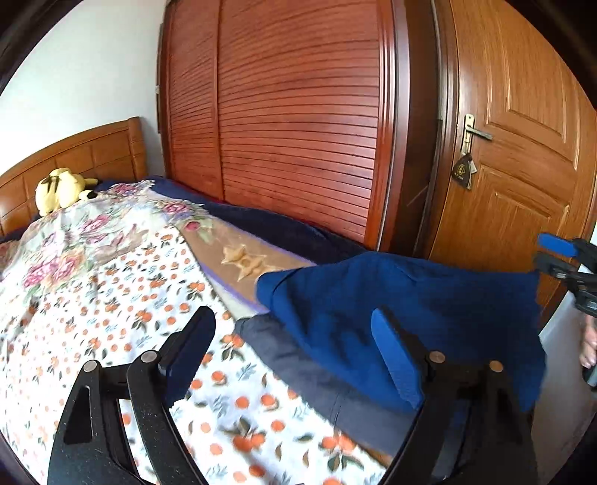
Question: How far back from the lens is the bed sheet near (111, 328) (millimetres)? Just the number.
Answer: 358

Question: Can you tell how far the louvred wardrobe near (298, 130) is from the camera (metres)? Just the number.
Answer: 0.579

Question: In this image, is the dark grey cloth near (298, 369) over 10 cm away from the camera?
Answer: Yep

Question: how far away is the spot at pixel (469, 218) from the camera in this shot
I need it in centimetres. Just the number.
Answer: 78.3

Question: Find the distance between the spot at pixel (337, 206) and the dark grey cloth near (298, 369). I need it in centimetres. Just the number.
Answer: 45.6

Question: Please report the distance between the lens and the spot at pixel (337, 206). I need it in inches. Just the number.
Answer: 24.0

